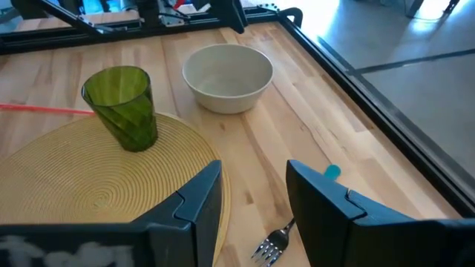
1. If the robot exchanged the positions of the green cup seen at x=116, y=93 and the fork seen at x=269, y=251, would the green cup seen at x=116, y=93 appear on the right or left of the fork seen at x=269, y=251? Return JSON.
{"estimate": "right"}
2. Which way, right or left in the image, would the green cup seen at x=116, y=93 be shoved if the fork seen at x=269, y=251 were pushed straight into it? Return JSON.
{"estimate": "left"}
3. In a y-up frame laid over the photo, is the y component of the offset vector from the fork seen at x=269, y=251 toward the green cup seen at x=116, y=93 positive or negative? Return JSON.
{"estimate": "positive"}
